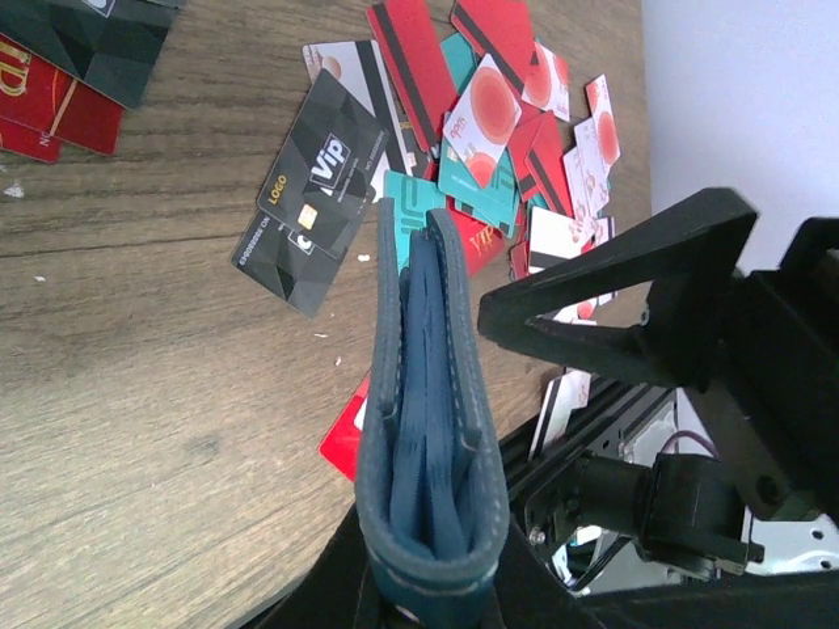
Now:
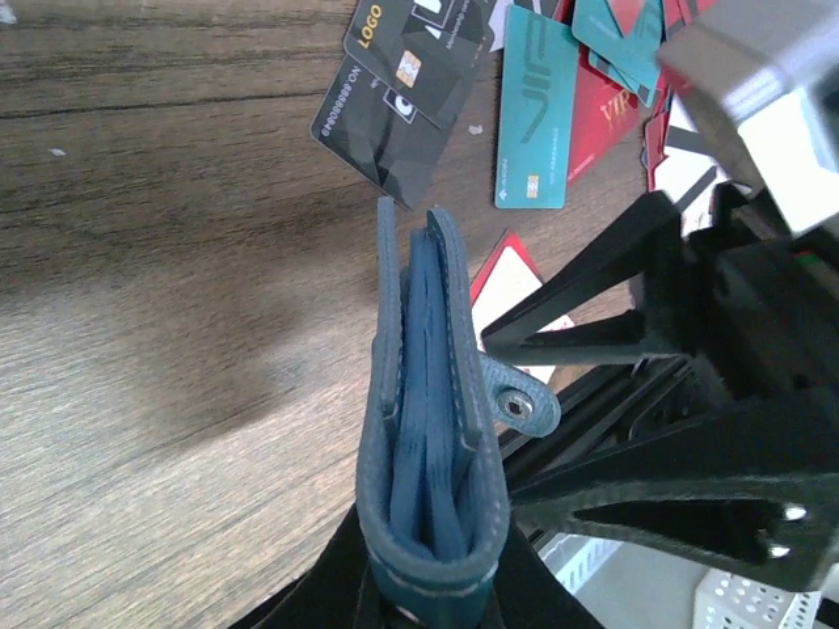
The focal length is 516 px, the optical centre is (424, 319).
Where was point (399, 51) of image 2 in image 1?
[300, 205]
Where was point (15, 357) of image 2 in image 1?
out of view
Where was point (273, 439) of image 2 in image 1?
[191, 505]
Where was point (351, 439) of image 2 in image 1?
[260, 508]
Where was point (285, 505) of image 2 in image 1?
[199, 566]
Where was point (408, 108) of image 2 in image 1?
[307, 244]
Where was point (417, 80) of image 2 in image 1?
[314, 224]
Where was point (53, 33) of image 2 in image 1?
[48, 202]
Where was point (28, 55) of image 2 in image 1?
[29, 217]
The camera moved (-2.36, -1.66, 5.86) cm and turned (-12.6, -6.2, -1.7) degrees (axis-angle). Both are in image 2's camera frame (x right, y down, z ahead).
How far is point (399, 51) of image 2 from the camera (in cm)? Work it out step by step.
Match in image 1: (300, 205)
Lens distortion: small
Corrected for the turn = (300, 205) rotated by (12.6, 6.2, 1.7) degrees = (356, 78)
Shift in x = 356 - 399 = -43 px
Pixels from centre = 356 - 424 = -68 px
Depth = (focal length * move right - pixels from centre * move ahead) / shift = (516 * (-2.36) - (-68) * 5.86) / (-43) = (-1217.76 - (-398.48)) / (-43) = -819.28 / (-43) = 19.1 cm
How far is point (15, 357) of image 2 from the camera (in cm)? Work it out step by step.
Match in image 1: out of view, so can't triangulate
Estimated depth ≈ 13.0 cm
